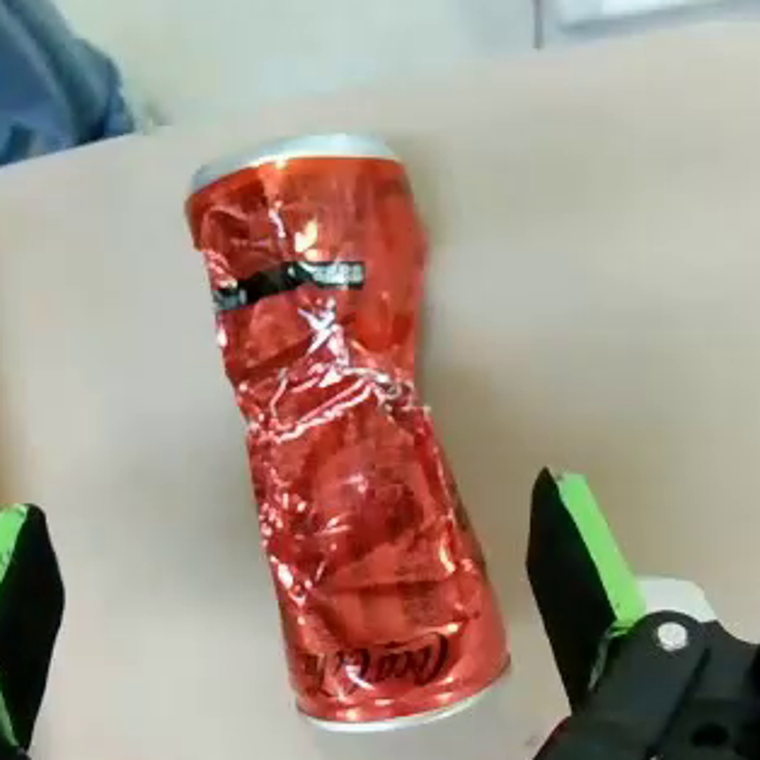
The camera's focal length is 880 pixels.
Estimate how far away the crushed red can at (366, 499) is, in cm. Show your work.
Real span ≈ 12.3 cm
Edge pixels: (287, 141), (416, 720)
Apparent span = √((416 - 287)² + (720 - 141)²) = 593 px
Distance from the camera = focal length · real span / apparent span = 880 · 12.3 / 593 = 18.3 cm
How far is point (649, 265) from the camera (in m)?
0.203
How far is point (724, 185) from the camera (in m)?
0.200
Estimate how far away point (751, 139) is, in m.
0.198
